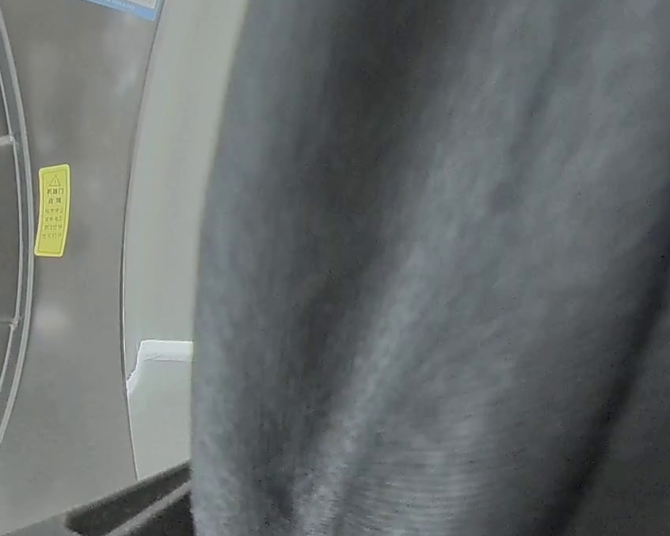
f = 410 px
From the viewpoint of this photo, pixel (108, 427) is 0.312 m away.
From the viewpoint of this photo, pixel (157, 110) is 0.706 m away.
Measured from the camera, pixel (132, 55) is 0.233 m away.
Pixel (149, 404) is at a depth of 0.788 m.
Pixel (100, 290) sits 0.278 m from the camera.
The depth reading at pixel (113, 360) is 0.302 m.
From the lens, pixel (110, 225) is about 0.268 m away.
